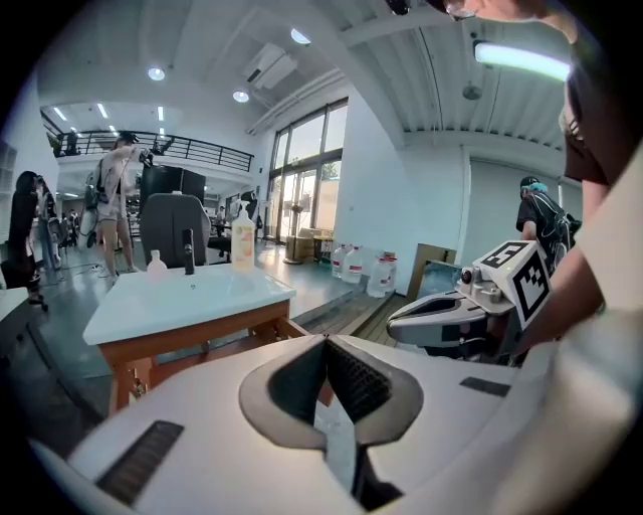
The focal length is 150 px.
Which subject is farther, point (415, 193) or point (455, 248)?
point (415, 193)

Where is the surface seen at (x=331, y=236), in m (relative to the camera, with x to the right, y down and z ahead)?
(0.203, -0.470, 3.443)

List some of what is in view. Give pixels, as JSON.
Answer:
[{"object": "sink", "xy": [181, 297]}]

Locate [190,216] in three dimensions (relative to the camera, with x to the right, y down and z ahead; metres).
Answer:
(-0.766, -0.237, 0.710)

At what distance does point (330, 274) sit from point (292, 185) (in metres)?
3.235

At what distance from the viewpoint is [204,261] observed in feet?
2.841

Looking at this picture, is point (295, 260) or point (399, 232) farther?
point (295, 260)

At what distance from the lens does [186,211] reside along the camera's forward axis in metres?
0.683

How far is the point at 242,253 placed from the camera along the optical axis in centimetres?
64.0

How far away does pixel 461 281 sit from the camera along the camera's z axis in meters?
0.161

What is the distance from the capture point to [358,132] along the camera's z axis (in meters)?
2.663

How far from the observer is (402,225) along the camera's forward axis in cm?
235.7

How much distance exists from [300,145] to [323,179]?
1.644 meters

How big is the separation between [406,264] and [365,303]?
1134 mm

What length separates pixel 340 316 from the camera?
4.657 ft

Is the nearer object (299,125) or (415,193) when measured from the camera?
(415,193)

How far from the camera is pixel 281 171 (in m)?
4.558

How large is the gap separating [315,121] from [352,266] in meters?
4.540
